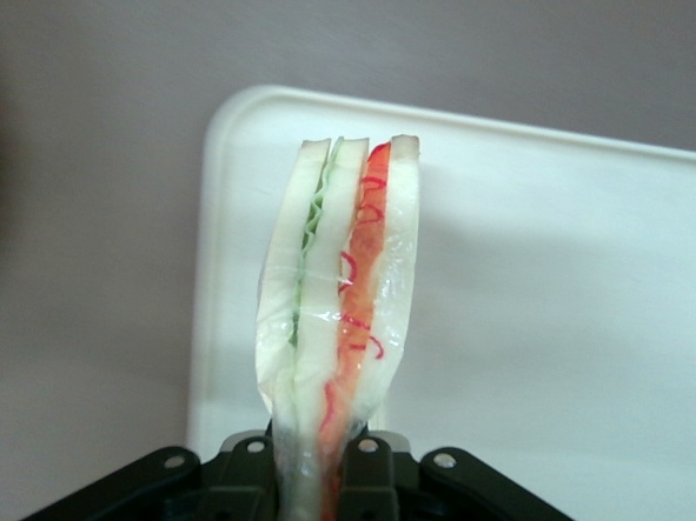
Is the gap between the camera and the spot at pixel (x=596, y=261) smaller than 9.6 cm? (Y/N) N
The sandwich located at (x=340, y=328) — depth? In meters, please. 0.143 m
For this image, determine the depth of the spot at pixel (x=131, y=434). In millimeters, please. 286 mm
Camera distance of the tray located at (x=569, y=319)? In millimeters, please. 243 mm
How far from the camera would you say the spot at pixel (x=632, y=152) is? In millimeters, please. 220 mm
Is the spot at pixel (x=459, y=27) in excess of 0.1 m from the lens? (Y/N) Y
